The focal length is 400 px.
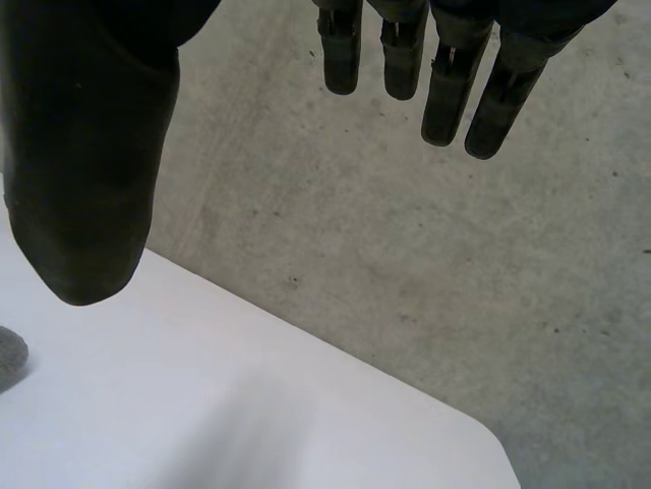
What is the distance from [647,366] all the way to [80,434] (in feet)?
2.66

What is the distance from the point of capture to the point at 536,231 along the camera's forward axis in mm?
639

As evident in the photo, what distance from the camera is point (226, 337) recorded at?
0.59m

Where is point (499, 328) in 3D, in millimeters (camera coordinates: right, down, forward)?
(302, 148, 678)

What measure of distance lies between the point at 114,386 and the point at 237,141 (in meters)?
0.42

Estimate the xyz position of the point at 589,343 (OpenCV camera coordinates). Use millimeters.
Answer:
(446, 171, 662)

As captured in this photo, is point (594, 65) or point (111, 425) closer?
point (111, 425)

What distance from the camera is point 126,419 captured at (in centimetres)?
38.1

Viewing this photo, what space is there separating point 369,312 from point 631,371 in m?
0.44

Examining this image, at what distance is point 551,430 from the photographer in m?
0.70

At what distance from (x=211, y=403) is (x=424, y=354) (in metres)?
0.40

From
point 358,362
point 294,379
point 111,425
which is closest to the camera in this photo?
point 111,425

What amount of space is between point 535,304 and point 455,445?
262mm

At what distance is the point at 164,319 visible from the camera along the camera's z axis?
562 mm

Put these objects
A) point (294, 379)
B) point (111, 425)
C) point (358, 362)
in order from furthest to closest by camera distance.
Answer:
point (358, 362)
point (294, 379)
point (111, 425)

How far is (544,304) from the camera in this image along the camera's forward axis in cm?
65.9

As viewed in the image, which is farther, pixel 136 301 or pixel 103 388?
pixel 136 301

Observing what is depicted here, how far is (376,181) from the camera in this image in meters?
0.66

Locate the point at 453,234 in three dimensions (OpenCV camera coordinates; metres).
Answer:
(0.215, -0.011, 0.657)

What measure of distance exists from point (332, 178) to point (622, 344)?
552mm

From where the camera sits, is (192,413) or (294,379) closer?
(192,413)

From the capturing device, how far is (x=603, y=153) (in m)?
0.60

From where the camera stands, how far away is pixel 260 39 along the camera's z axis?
63.8 centimetres
